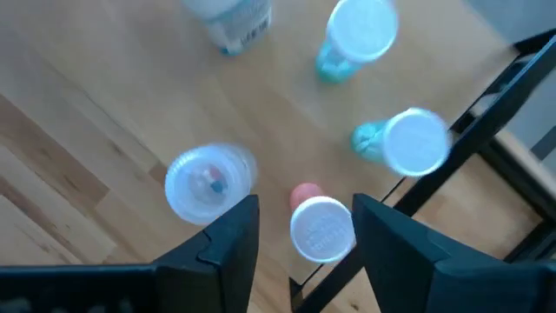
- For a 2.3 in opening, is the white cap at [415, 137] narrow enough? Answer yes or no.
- yes
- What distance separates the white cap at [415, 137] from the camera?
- around 4.4 in
